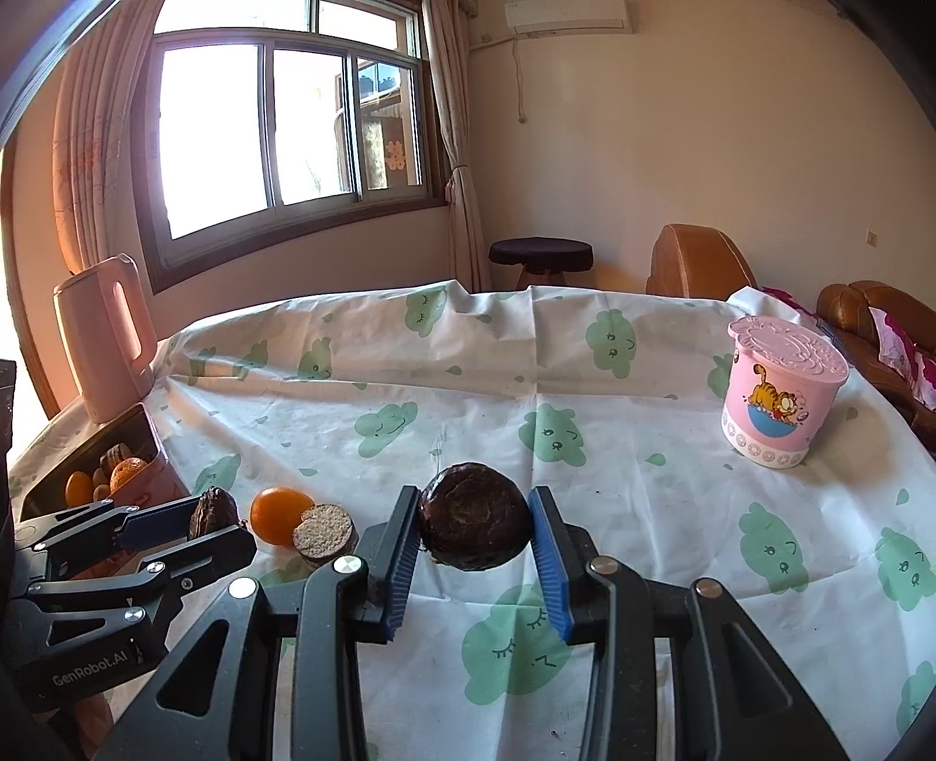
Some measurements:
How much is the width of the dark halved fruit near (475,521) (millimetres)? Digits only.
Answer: 34
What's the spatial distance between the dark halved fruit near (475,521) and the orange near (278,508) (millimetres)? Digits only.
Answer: 129
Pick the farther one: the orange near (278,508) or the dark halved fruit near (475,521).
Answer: orange
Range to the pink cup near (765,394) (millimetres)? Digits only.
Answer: 177
